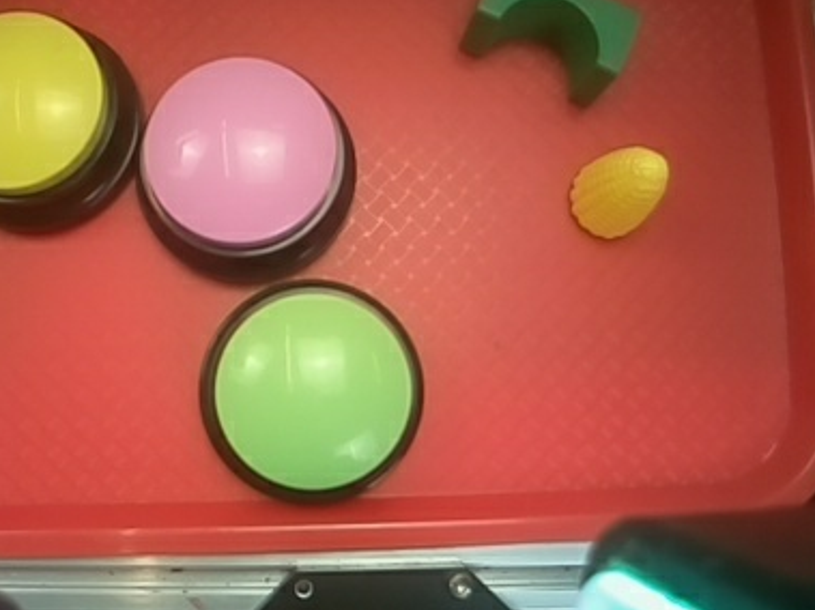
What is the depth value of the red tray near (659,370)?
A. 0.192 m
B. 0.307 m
B
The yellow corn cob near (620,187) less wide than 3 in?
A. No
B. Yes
B
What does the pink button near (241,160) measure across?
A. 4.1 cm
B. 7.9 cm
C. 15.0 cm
B
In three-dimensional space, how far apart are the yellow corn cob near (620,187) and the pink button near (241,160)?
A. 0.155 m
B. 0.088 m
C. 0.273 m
A
